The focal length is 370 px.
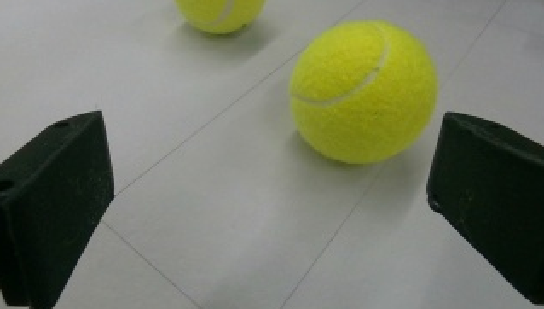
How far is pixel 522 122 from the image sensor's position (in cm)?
22.1

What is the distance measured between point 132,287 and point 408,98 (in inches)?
5.12

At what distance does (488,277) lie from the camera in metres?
0.152

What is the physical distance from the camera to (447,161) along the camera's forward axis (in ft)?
0.299

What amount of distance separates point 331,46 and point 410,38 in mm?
34

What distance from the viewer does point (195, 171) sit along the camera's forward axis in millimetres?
177

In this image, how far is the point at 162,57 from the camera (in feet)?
0.802

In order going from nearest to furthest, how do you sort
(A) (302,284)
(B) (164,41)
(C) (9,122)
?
(A) (302,284) → (C) (9,122) → (B) (164,41)

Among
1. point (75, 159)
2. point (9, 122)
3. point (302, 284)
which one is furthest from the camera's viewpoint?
point (9, 122)

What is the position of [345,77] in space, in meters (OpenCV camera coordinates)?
(0.029, -0.031, 0.151)

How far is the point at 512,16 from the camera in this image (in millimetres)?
315

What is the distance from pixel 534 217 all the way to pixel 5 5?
1.186ft

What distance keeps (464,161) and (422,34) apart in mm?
229

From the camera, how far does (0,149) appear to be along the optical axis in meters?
0.176

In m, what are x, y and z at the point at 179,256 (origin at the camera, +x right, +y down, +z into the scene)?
(-0.037, 0.041, 0.145)

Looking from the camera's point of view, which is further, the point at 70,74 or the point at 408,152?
the point at 70,74

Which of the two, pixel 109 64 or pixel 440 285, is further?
pixel 109 64

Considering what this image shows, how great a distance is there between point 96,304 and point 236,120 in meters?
0.115

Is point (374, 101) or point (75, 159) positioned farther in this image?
point (374, 101)

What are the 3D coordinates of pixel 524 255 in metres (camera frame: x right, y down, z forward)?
(0.047, 0.019, 0.072)

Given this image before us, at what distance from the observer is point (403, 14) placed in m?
0.306

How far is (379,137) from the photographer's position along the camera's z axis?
15.6 cm

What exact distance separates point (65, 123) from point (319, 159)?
12.9cm
